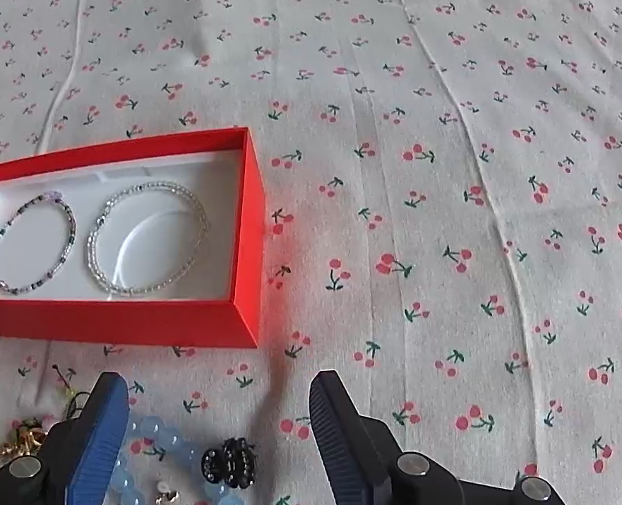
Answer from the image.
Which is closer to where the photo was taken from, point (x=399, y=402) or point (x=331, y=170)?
point (x=399, y=402)

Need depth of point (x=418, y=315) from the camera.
around 20.2 centimeters

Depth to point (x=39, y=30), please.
around 33.6 centimeters

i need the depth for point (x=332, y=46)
around 30.6 centimeters

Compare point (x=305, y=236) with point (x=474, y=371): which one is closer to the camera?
point (x=474, y=371)

